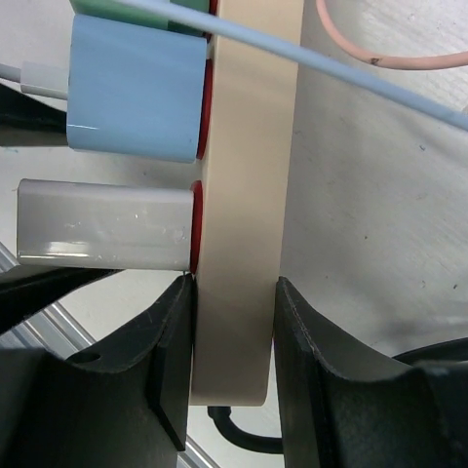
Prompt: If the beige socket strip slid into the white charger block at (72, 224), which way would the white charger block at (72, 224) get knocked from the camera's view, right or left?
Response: left

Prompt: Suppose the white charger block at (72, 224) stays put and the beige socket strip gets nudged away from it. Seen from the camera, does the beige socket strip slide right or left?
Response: right

